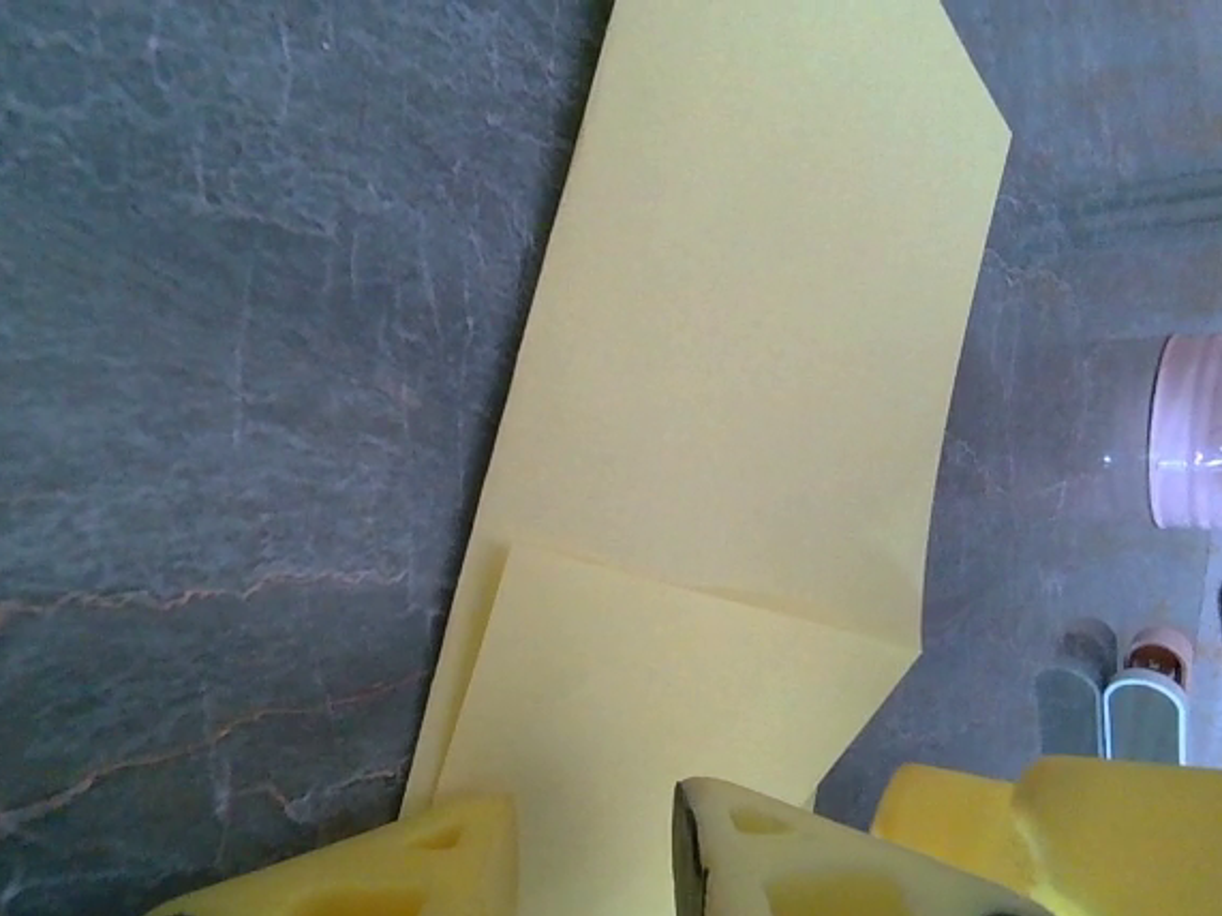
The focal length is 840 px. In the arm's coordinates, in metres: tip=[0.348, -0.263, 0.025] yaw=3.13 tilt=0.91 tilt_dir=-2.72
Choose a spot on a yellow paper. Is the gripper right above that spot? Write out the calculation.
Yellow paper: at (619, 685)
Spot straight below the gripper: (519, 797)
Error right in the image ~ 0.018 m
Error up in the image ~ 0.009 m
Image right, in the arm's axes = (cos(yaw), sin(yaw)) = (cos(3.13), sin(3.13)) = (-1.000, 0.012)
Image up, in the arm's axes = (-sin(yaw), cos(yaw)) = (-0.012, -1.000)
Move = error right * image right + error up * image up = 0.018 * (-1.000, 0.012) + 0.009 * (-0.012, -1.000) = (-0.018, -0.009) m
New position = tip + move = (0.348, -0.263) + (-0.018, -0.009) = (0.330, -0.272) m
Distance to move = sqrt((-0.018)**2 + (-0.009)**2) = 0.02012 m
Lined up (within 0.02 m)? 0.02012 >= 0.02, so no
